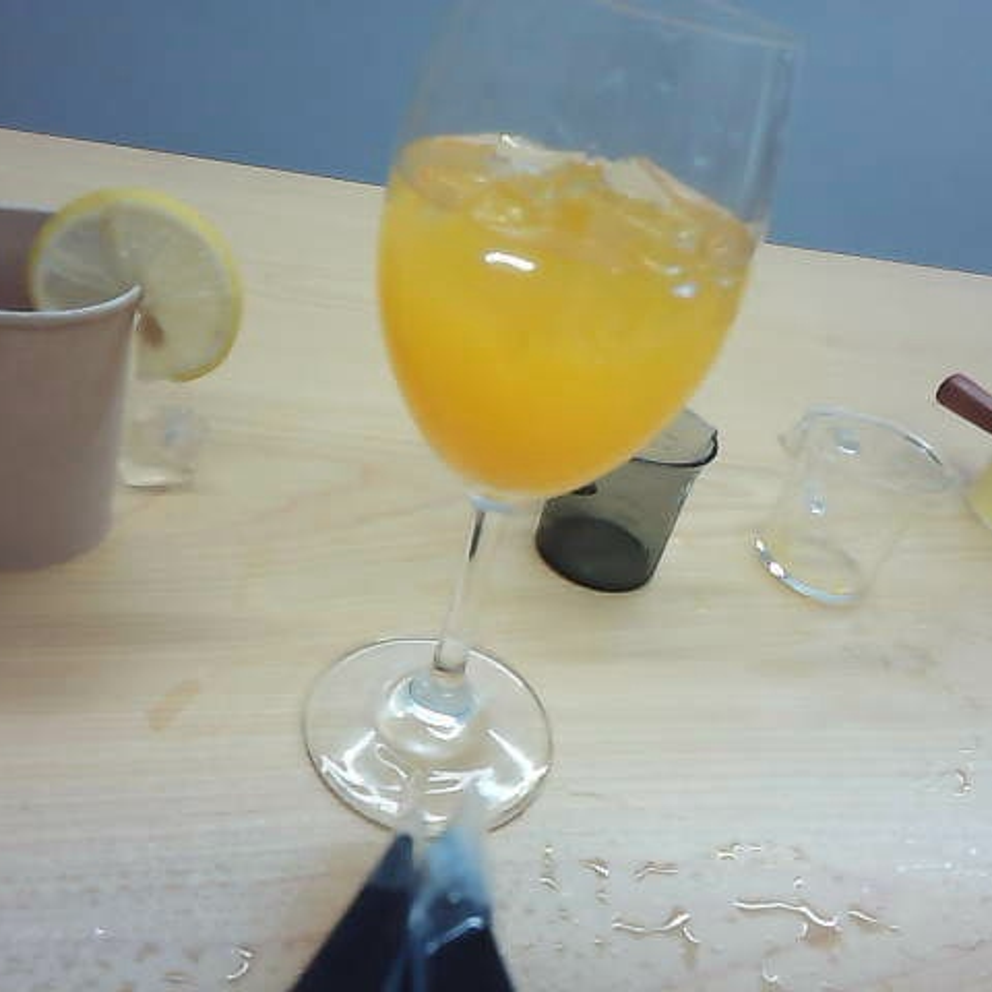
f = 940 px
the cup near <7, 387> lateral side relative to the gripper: left
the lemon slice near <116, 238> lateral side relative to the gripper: left
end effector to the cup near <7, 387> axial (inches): 6.6
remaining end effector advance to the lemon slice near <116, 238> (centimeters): 20.2
